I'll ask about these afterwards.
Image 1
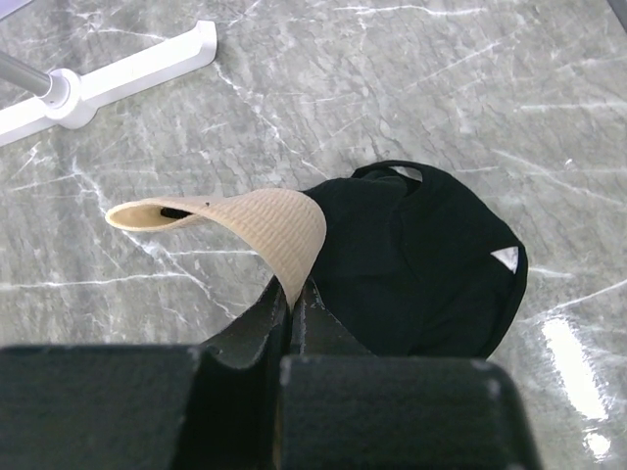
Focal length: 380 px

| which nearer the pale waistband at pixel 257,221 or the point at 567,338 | pale waistband at pixel 257,221 |
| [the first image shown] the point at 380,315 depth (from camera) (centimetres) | 28.0 |
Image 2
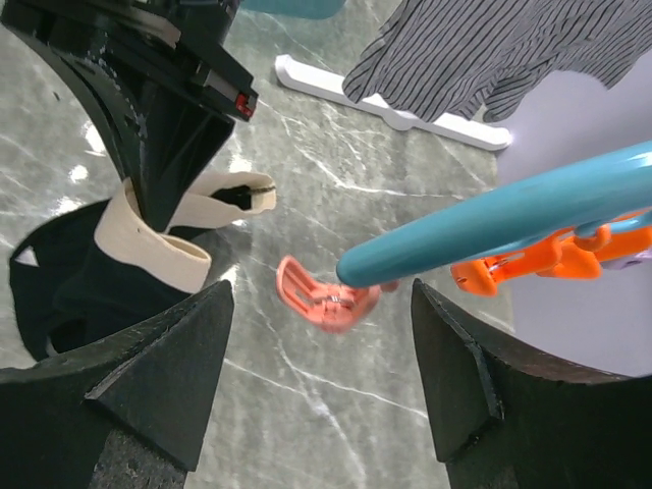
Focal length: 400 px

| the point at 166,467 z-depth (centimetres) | 9.4 |
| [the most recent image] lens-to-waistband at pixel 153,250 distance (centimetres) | 20.5 |
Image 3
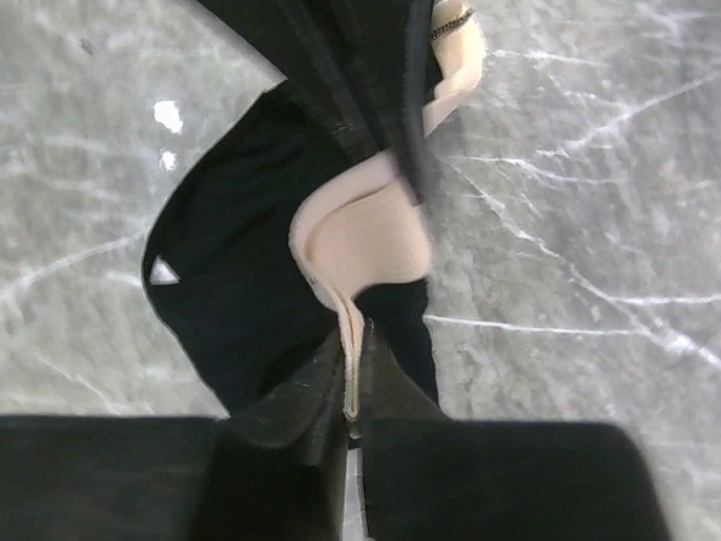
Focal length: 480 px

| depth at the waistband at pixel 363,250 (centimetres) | 14.1 |
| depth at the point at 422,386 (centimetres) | 27.9 |
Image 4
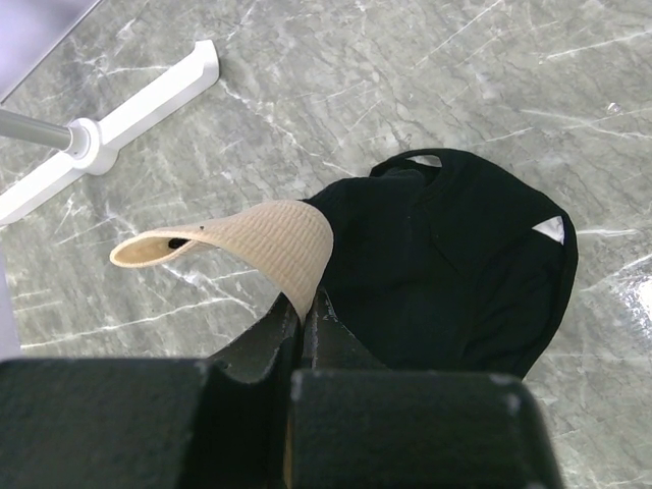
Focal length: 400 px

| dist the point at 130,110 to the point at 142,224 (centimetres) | 11.9 |
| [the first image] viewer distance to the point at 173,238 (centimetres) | 36.3 |
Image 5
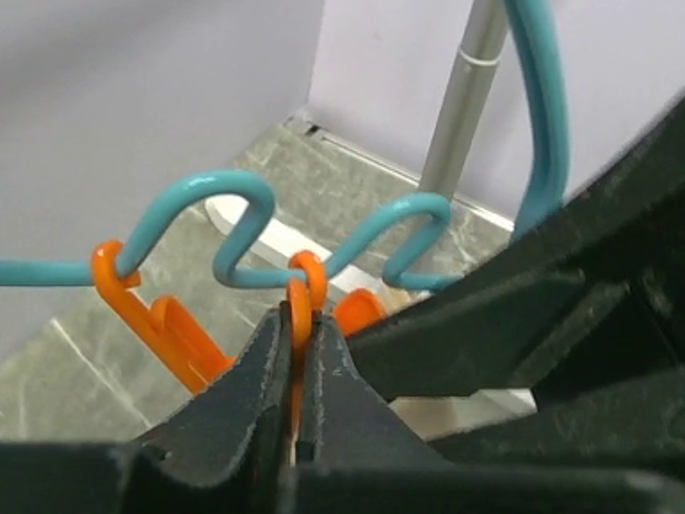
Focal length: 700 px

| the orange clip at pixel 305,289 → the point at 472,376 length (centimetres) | 6.0 |
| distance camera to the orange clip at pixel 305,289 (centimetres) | 15.4 |
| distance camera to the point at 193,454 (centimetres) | 7.5 |
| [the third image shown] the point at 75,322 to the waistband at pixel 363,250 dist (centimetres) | 22.7 |
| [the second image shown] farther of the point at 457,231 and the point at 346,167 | point at 346,167 |
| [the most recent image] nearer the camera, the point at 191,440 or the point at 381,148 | point at 191,440 |
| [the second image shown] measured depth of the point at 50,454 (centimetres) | 6.0 |
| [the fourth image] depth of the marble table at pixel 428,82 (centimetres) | 31.0 |
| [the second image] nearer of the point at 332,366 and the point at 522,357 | point at 522,357 |
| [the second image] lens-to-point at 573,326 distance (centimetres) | 46.5 |
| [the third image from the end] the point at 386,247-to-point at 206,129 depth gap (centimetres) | 16.5 |
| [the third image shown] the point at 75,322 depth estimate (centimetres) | 28.6 |
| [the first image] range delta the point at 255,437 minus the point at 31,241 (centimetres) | -35.1 |
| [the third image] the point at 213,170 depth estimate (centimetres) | 29.5 |
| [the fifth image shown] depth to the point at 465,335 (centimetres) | 17.3 |
